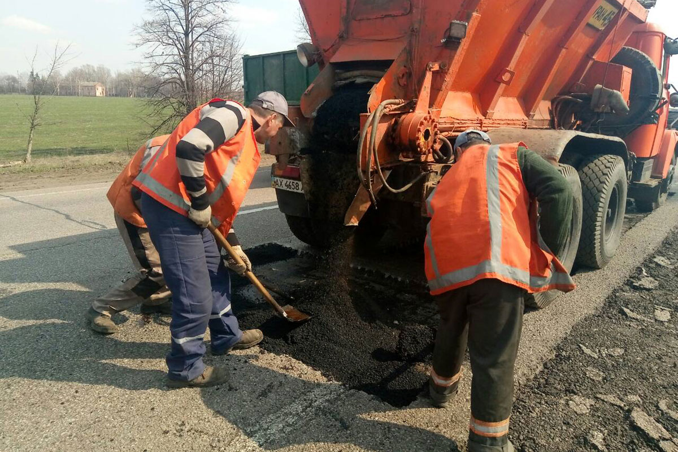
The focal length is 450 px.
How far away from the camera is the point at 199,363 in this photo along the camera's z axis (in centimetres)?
253

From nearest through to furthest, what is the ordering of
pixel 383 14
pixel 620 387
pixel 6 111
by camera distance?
pixel 620 387, pixel 383 14, pixel 6 111

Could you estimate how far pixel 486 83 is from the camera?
3.93 m

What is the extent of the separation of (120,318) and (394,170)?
233cm

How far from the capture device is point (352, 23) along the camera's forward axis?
3971mm

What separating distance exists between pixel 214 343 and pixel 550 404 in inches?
78.1

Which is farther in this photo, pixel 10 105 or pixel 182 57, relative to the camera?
pixel 10 105

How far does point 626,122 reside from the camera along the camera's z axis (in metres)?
6.00

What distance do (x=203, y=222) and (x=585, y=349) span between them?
258cm

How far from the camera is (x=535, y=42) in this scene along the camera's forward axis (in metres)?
4.07

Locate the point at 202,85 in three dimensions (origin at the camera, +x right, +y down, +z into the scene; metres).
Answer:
(-4.11, -4.25, 13.66)

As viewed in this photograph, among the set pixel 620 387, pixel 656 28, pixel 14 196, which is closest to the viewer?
pixel 620 387

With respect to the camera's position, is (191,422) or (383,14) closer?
(191,422)

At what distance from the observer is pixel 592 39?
488cm

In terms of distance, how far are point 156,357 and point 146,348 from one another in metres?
0.15

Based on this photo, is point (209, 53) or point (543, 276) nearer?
point (543, 276)

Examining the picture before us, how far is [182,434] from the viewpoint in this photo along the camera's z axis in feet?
7.10

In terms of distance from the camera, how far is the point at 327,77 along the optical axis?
4.00 metres

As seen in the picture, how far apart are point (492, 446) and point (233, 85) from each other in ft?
48.1

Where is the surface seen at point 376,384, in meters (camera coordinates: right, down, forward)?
(0.21, 0.91, 2.59)

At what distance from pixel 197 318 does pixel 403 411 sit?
1226 mm

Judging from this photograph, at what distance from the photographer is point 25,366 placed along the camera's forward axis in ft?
8.85

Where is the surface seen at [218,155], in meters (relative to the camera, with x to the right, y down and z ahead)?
(-0.66, -0.39, 2.49)
